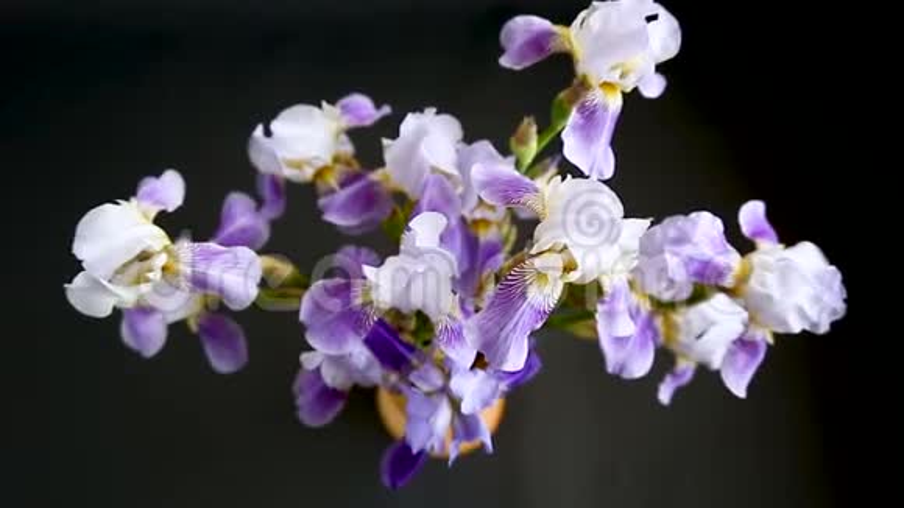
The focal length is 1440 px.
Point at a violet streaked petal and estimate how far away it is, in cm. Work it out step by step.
Position in the image: (516, 312)
Opposite edges: (487, 359), (554, 254)
Size in the image = √((554 − 487)² + (359 − 254)²) = 125 px
Actual size ≈ 6.7 cm
Distance from the camera = focal length × actual size / size in the image = 1440 × 6.7 / 125 = 77.2 cm
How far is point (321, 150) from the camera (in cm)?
88.7
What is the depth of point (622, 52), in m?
0.802
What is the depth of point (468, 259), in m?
0.857
